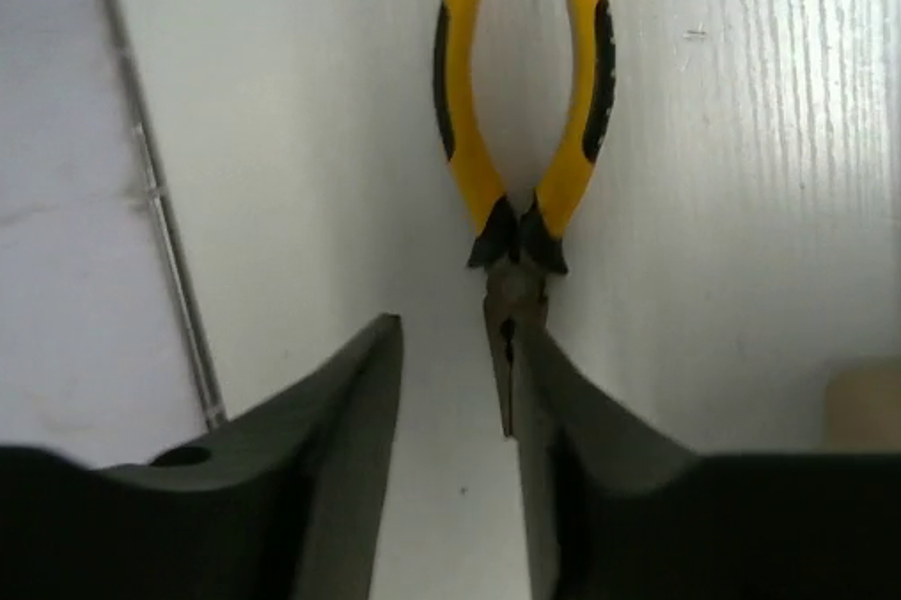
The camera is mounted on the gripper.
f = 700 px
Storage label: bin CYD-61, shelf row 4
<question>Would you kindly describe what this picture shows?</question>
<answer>A pair of pliers with yellow and black handles is on a pale surface, with two dark gripper fingers reaching in from the bottom.</answer>
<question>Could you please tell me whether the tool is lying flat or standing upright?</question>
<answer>Lying flat</answer>
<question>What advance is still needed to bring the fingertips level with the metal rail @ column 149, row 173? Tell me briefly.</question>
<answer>It's 11.2 centimeters.</answer>
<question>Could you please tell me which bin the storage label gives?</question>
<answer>CYD-61</answer>
